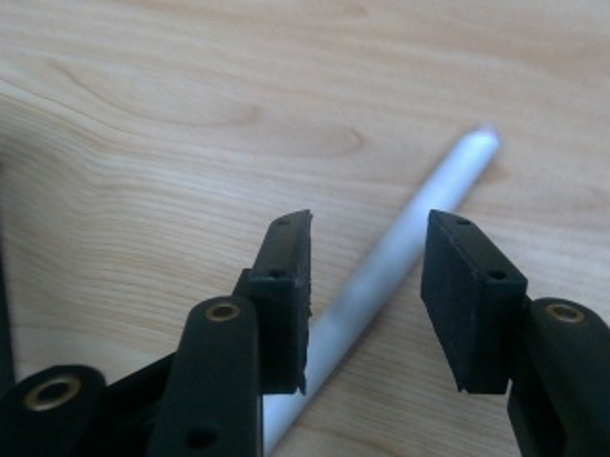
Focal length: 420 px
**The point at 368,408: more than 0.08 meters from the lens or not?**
yes

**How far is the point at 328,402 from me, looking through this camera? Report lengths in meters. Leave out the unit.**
0.121

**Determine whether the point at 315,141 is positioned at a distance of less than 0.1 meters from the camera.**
no

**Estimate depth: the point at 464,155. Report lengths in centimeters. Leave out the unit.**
14.0

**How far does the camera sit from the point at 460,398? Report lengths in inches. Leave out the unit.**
4.6

